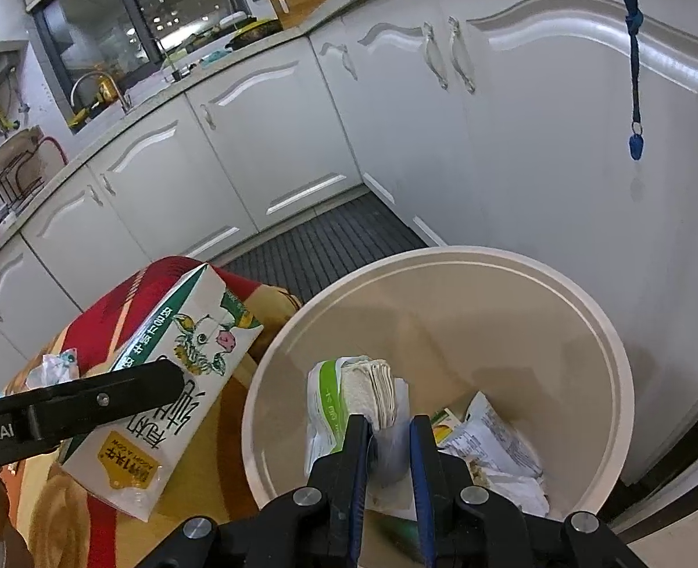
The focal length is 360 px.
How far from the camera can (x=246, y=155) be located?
1.25 metres

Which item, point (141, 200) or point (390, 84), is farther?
point (141, 200)

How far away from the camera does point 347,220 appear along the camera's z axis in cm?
134.1

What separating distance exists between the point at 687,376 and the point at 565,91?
292 mm

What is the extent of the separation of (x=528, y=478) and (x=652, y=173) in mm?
316

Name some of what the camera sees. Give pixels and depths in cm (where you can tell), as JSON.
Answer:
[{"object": "blue lanyard", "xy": [631, 40]}, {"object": "bin", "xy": [611, 366], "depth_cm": 17.3}]

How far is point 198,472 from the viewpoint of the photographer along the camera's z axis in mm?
186

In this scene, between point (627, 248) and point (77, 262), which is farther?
point (77, 262)

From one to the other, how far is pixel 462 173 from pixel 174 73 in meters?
1.50

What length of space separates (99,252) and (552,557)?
1618mm

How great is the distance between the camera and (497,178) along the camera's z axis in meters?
0.46

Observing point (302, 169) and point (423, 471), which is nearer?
point (423, 471)

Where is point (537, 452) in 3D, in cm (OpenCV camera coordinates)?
(22.2, 19.4, 34.6)

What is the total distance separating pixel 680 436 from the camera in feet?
0.78

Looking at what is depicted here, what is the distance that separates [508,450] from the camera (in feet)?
1.12

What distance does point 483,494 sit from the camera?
0.228 feet

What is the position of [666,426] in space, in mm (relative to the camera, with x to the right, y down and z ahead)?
(349, 143, 254)

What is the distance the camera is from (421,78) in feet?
1.69
